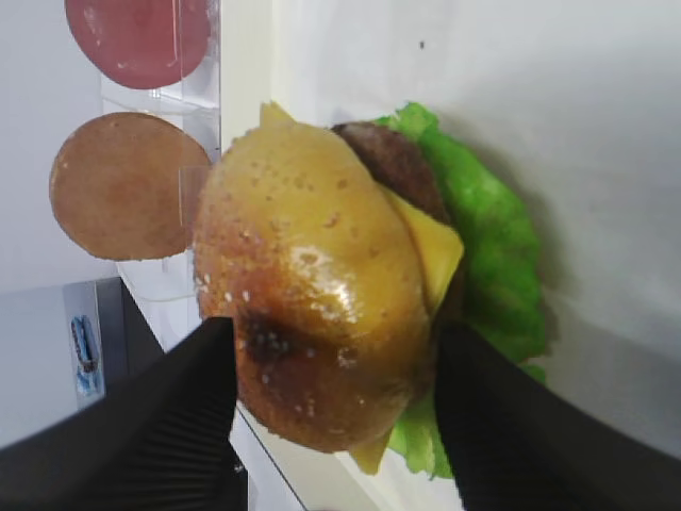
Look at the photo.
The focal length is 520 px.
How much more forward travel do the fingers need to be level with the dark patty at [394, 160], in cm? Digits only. 3.0
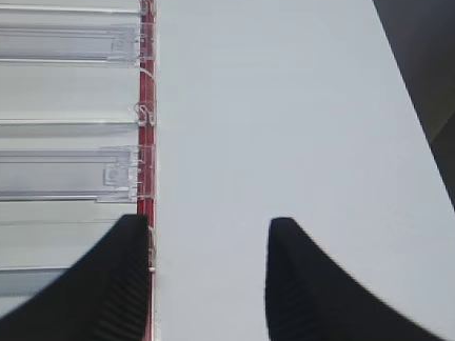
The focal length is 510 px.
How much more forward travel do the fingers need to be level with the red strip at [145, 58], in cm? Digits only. 28.5
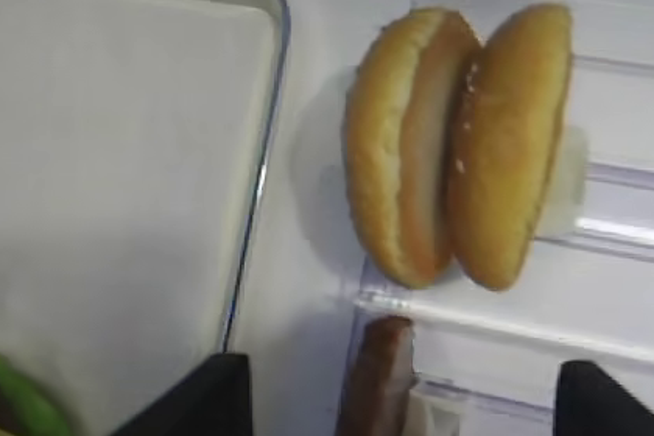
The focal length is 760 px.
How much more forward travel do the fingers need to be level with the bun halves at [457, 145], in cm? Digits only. 12.5
